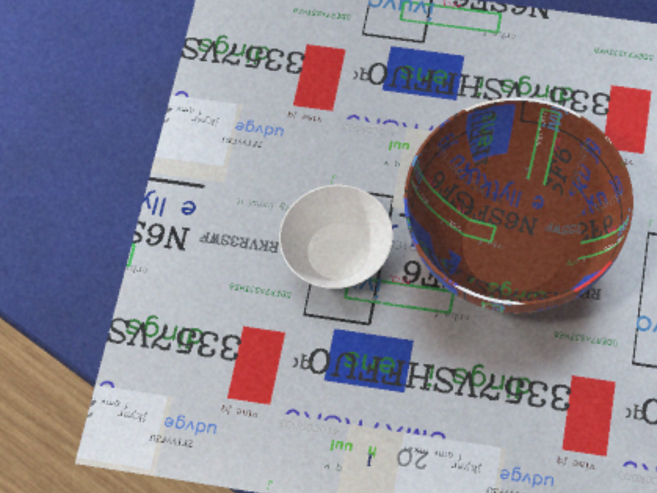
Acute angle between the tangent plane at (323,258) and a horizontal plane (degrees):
0
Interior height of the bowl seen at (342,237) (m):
0.028
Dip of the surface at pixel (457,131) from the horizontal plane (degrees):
79
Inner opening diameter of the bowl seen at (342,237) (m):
0.083
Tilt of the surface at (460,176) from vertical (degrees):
36
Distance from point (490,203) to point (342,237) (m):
0.118
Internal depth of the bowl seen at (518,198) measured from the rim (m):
0.079
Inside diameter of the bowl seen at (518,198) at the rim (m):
0.160
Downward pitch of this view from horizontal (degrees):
65
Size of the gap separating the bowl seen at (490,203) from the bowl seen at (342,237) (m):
0.023
